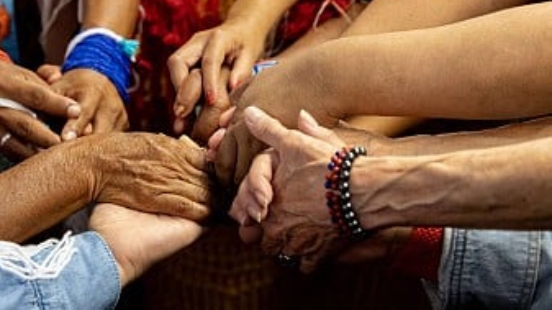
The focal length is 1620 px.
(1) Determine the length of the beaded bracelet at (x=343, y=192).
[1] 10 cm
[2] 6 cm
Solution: 2
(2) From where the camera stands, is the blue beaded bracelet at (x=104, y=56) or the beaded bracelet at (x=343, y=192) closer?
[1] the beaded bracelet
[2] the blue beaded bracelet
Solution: 1
